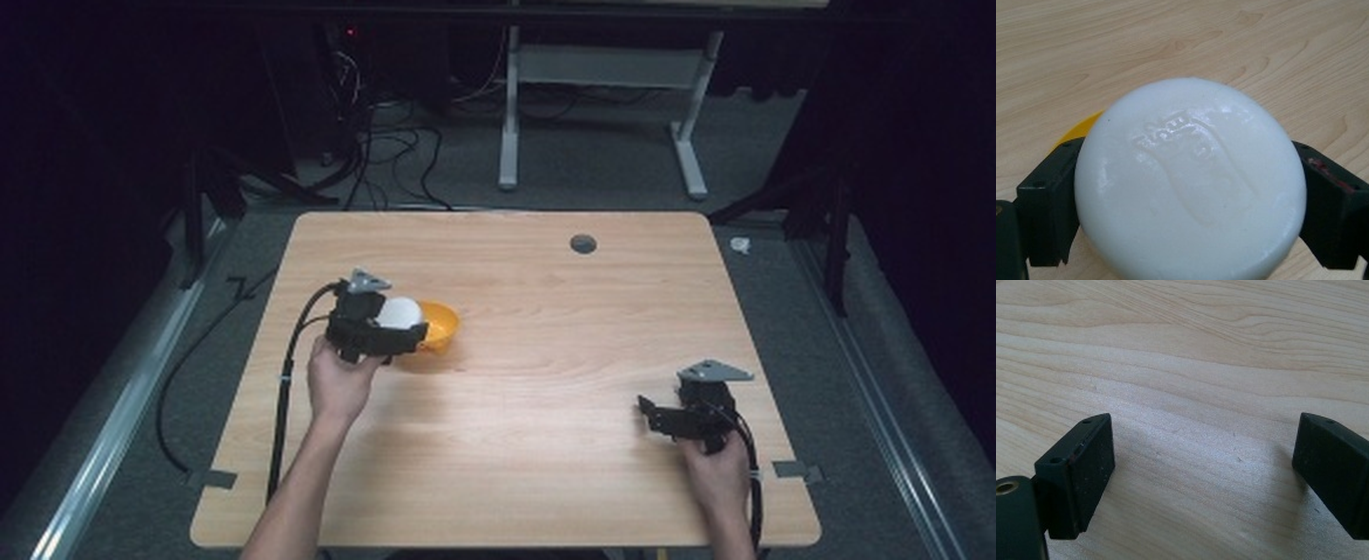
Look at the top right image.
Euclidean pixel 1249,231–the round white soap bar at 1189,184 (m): 0.018
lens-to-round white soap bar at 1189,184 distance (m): 0.068
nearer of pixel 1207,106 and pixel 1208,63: pixel 1207,106
